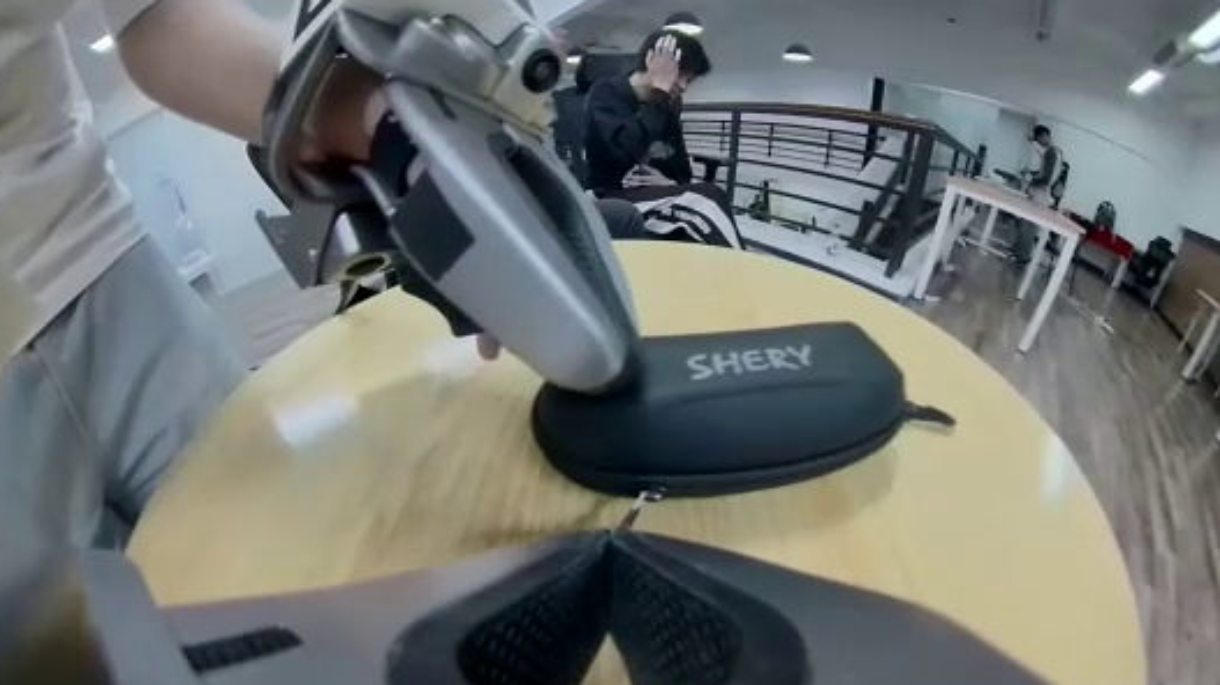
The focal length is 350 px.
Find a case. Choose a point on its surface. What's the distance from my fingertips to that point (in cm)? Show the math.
Where the fingertips would meet: at (583, 519), depth ≈ 10.7 cm
Case: at (746, 406), depth ≈ 12.7 cm
Ahead = object depth - fingertip depth = 12.7 - 10.7 = 2.0 cm
Right of the fingertips ≈ 6.1 cm
Down from the fingertips ≈ -3.3 cm
Total distance = √(ahead² + right² + down²) = √(2.0² + 6.1² + (-3.3)²) = 7.2 cm
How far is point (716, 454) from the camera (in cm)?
12.7
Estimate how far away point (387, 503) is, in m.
0.143
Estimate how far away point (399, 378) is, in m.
0.216
